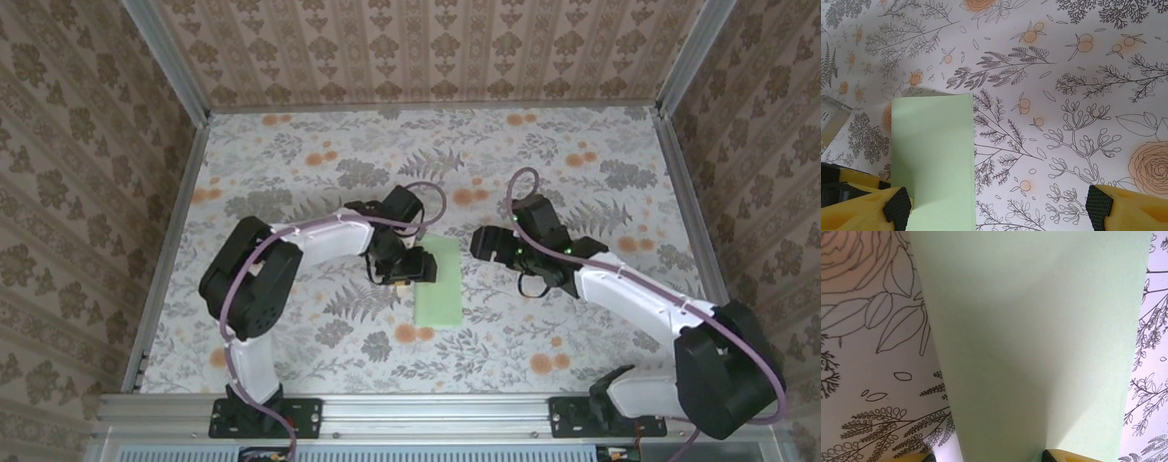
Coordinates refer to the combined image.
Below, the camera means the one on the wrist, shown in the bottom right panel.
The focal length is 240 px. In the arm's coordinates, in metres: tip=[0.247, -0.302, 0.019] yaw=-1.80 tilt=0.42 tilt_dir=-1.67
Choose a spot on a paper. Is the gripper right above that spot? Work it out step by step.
Paper: pixel (1042, 336)
Where the gripper would land: (982, 451)
Gap right in the image ≈ 0.024 m
Gap up in the image ≈ 0.046 m
Image right, in the arm's axes = (cos(yaw), sin(yaw)) = (cos(-1.80), sin(-1.80)) = (-0.227, -0.974)
Image up, in the arm's axes = (-sin(yaw), cos(yaw)) = (0.974, -0.227)
Move = gap right × image right + gap up × image up = 0.024 × (-0.227, -0.974) + 0.046 × (0.974, -0.227) = (0.039, -0.034) m
New position = tip + move = (0.247, -0.302) + (0.039, -0.034) = (0.286, -0.336) m
Distance to move = √(0.039² + (-0.034)²) = 0.052 m
Lined up (within 0.02 m)? 0.052 ≥ 0.02, so no
